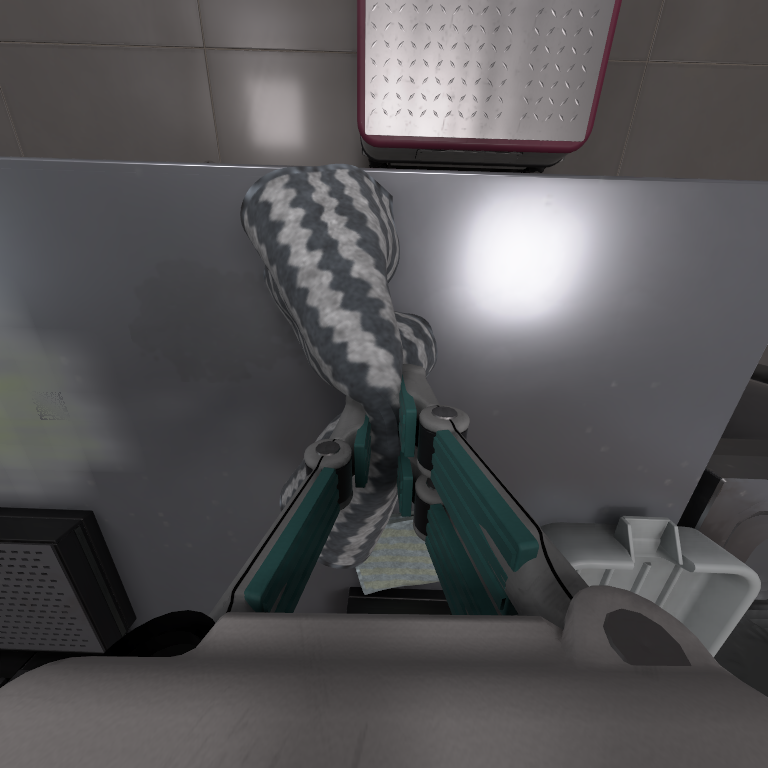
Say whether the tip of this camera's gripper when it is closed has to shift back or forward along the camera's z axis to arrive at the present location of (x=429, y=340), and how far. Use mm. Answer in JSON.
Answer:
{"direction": "forward", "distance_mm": 31}

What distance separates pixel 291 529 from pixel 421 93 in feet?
2.924

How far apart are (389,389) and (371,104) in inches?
32.65

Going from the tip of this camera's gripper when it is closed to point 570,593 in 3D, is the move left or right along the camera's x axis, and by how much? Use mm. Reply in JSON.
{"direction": "right", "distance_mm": 28}

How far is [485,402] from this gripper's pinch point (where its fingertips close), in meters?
0.138

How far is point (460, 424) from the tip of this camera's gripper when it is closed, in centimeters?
5.1

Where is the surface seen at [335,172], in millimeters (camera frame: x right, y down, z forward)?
(-21, -93, 130)

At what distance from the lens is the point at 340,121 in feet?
2.815

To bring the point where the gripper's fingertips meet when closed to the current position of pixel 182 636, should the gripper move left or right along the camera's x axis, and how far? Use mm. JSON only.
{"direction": "left", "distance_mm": 30}

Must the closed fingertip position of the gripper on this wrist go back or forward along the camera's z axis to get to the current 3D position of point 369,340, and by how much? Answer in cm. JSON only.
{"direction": "back", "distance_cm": 2.2}

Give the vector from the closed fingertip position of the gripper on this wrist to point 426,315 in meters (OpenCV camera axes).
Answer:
(0.031, -0.068, 0.087)

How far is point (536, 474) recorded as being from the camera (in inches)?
10.42

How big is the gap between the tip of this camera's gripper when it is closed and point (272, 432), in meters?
0.159

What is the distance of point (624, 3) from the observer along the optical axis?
0.762 metres

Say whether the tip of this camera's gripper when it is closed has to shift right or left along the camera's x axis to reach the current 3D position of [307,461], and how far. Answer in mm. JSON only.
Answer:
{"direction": "left", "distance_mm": 23}

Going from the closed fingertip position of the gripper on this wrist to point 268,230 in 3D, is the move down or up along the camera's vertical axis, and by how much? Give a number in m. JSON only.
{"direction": "up", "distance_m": 0.078}

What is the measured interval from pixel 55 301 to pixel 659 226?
42.5cm

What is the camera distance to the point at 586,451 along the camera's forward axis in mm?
255

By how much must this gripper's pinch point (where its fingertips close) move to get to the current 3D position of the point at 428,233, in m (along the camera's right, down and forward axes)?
(0.030, -0.118, 0.068)

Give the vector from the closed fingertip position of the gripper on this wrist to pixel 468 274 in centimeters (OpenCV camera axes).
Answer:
(5.9, -9.4, 7.7)
